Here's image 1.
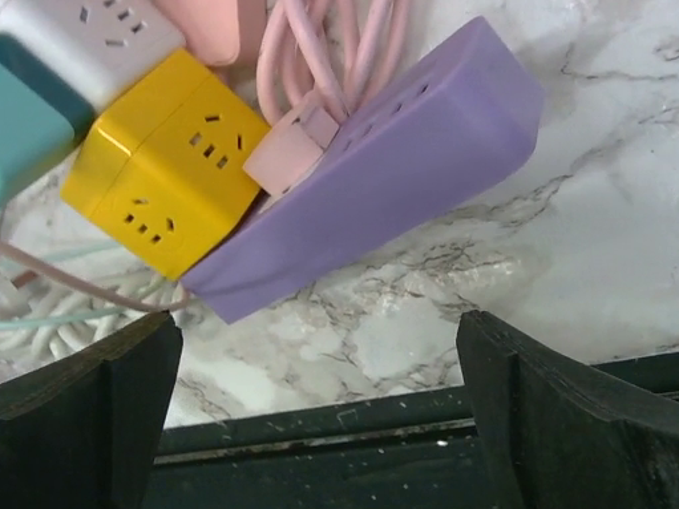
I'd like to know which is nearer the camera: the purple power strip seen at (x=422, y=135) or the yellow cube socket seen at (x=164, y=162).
Looks like the purple power strip.
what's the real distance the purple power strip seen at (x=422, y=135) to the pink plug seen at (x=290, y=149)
Just about 2.5 inches.
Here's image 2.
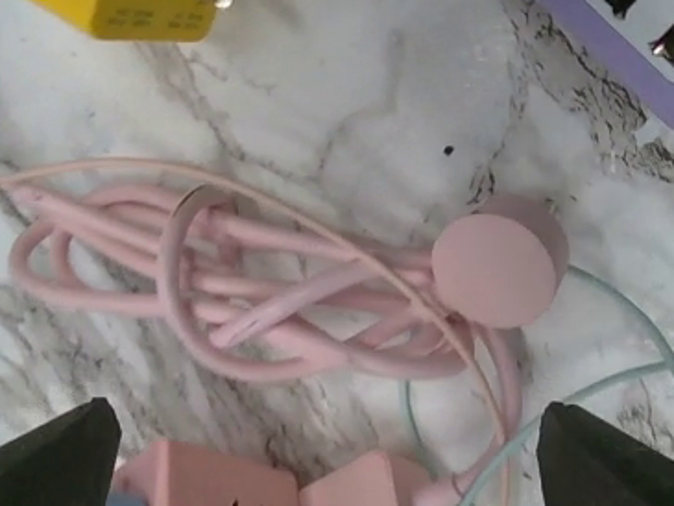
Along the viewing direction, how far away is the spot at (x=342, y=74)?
Maybe 9.6 inches.
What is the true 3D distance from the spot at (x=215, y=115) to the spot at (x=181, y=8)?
About 1.6 inches.
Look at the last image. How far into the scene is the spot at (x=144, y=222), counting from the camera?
Approximately 11.2 inches.
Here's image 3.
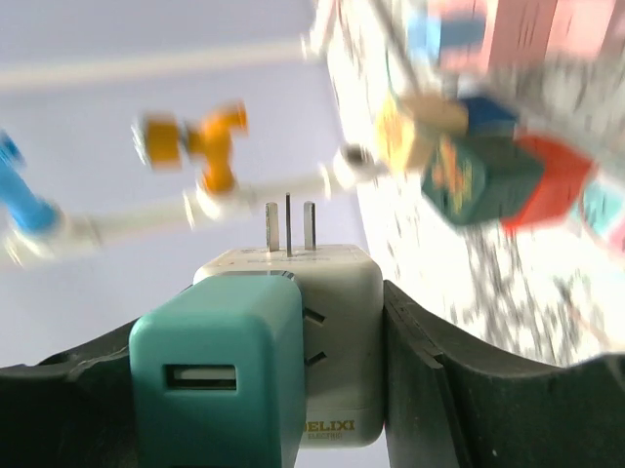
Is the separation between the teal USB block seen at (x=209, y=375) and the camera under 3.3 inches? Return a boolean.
true
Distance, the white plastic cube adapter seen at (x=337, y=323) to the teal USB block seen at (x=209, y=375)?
I'd say 1.7 inches.
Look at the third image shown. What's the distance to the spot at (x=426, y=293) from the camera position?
The depth is 24.1 inches.
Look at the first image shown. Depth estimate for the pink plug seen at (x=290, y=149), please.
It's roughly 7.7 inches from the lens.
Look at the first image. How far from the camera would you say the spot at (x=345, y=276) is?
Approximately 10.1 inches.
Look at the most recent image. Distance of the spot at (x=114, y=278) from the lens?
It's about 25.0 inches away.
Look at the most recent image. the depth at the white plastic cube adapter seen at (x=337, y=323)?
The camera is 4.0 inches from the white plastic cube adapter seen at (x=337, y=323).
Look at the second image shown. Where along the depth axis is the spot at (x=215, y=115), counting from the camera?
Roughly 10.5 inches from the viewpoint.
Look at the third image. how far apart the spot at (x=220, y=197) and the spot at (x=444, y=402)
That's roughly 12.6 inches.
